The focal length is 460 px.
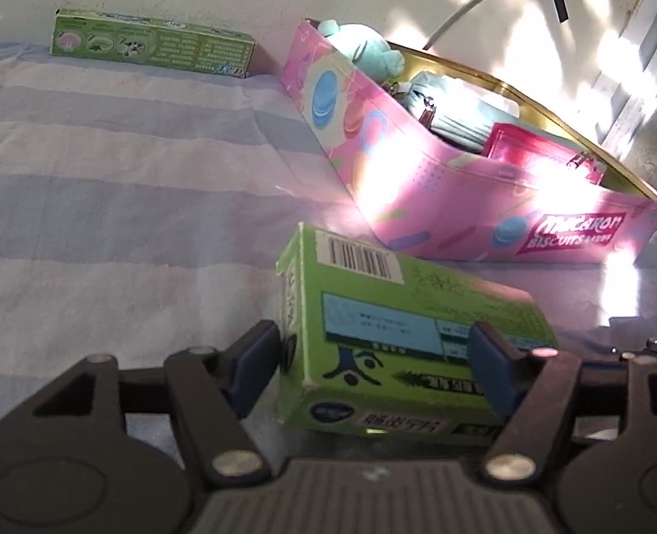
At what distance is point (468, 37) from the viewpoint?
51.4 centimetres

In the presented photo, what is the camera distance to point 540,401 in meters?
0.078

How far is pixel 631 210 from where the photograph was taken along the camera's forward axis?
0.316 m

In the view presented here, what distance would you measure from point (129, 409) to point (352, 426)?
0.070m

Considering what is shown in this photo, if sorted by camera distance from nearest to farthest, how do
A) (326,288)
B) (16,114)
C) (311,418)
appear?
(311,418) → (326,288) → (16,114)

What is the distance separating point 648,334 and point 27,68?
54.1cm

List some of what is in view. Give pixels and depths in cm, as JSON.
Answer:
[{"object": "green box", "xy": [403, 339], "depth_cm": 14.9}, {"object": "bed", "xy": [73, 195], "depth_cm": 21.0}, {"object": "pink biscuit tin", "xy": [445, 207], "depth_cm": 24.8}]

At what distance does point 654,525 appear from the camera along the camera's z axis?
0.043m

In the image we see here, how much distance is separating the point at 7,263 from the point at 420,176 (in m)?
0.208

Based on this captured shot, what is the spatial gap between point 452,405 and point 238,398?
0.067 m

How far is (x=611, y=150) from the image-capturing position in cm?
66.9

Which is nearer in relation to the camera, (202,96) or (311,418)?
(311,418)

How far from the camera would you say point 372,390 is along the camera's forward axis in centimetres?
13.0

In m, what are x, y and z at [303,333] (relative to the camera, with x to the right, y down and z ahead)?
(-0.008, 0.020, 0.136)

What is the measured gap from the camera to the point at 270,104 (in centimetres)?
38.0

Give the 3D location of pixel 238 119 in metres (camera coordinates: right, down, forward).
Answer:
(-0.069, -0.108, 0.330)

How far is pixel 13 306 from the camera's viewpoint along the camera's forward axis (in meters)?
0.153

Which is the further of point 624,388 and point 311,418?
point 311,418
